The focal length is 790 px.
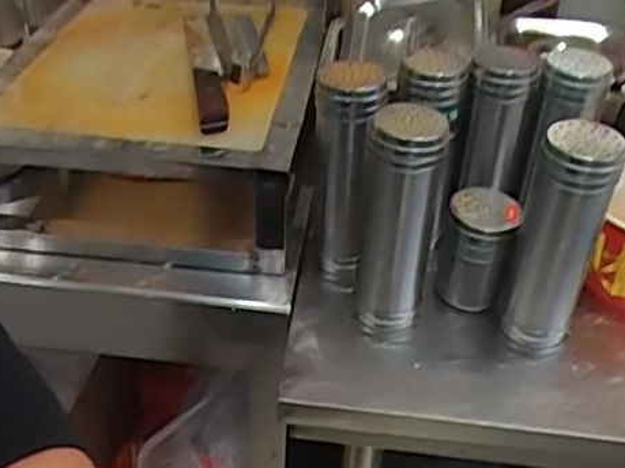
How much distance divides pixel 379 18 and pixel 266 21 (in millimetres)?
130

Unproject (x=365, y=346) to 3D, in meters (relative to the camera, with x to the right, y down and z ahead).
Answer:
(0.049, 0.104, 0.735)

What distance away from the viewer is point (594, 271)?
2.442 ft

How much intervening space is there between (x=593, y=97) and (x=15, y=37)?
732 millimetres

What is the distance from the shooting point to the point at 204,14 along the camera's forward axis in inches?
36.93

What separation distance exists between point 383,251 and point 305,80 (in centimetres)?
20.2

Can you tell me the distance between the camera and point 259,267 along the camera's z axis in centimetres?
76.0

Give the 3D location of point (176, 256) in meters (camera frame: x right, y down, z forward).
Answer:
(-0.131, 0.022, 0.754)

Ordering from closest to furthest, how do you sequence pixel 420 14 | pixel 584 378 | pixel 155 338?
pixel 584 378
pixel 155 338
pixel 420 14

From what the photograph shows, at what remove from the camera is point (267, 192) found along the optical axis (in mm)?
707

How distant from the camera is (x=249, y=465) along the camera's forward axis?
2.955 ft

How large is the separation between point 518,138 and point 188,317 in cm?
35.9

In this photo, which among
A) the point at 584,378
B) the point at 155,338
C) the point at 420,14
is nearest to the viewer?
the point at 584,378

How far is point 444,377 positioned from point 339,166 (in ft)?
0.697

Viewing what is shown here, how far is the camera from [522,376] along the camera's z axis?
69.7cm

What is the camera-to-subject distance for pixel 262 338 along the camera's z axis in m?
0.760

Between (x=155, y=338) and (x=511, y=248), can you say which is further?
(x=155, y=338)

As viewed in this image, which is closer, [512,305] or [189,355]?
[512,305]

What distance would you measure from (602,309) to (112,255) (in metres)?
0.470

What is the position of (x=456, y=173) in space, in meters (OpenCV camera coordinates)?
(0.138, -0.058, 0.755)

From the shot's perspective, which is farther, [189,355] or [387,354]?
[189,355]

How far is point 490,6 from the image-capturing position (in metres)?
0.891

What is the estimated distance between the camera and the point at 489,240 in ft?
2.318
